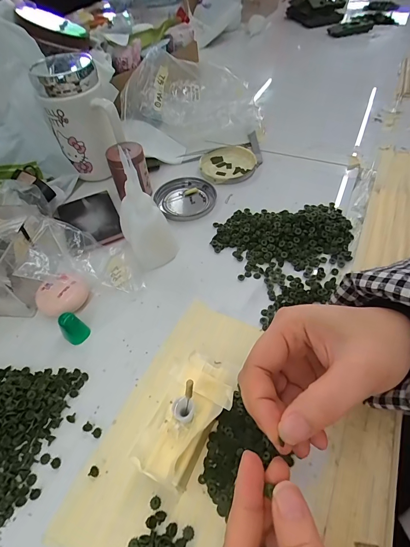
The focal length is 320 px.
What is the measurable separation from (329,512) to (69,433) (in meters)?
0.191

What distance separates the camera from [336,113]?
1097 mm

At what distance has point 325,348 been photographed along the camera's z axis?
0.188 metres

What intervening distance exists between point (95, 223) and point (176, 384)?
0.784 ft

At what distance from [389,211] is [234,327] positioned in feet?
0.792

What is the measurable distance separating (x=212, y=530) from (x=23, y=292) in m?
0.261

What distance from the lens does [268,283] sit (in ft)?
1.049

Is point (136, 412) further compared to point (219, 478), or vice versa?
point (136, 412)

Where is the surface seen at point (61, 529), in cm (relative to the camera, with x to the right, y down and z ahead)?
(-9.4, 16.8, 20.7)

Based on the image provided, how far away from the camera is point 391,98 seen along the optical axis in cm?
56.5

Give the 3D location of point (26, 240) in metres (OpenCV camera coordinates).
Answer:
(-0.169, -0.032, 0.298)

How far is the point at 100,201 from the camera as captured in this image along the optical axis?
41.4 cm

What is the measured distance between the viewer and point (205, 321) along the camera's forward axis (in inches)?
11.66

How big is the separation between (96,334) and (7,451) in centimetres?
10.8

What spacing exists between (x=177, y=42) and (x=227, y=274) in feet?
1.541

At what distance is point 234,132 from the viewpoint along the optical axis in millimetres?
502

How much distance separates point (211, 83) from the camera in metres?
0.494

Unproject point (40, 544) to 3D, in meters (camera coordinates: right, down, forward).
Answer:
(-0.106, 0.174, 0.203)

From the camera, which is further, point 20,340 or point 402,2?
point 402,2

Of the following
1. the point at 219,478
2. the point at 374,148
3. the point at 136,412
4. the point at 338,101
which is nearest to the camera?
the point at 219,478

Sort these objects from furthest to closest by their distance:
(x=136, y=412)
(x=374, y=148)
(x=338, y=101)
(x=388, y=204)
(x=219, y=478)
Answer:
(x=338, y=101) > (x=374, y=148) > (x=388, y=204) > (x=136, y=412) > (x=219, y=478)

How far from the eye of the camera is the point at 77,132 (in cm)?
39.6

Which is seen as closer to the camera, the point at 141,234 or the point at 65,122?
the point at 141,234
